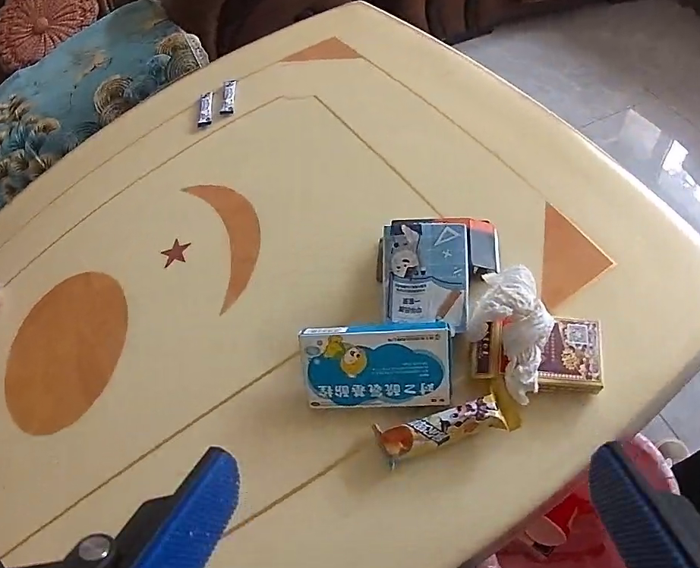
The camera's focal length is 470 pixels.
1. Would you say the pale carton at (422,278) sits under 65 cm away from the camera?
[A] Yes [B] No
[A] Yes
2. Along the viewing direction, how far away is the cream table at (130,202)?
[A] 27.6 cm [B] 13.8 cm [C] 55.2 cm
[C] 55.2 cm
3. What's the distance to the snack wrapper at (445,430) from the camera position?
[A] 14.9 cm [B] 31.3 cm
[B] 31.3 cm
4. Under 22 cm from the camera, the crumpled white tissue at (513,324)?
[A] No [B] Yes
[A] No
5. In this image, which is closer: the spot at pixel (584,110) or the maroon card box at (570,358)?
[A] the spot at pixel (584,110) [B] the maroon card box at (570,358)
[B] the maroon card box at (570,358)
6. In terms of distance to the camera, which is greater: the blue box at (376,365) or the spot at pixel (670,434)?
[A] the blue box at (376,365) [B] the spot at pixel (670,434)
[B] the spot at pixel (670,434)
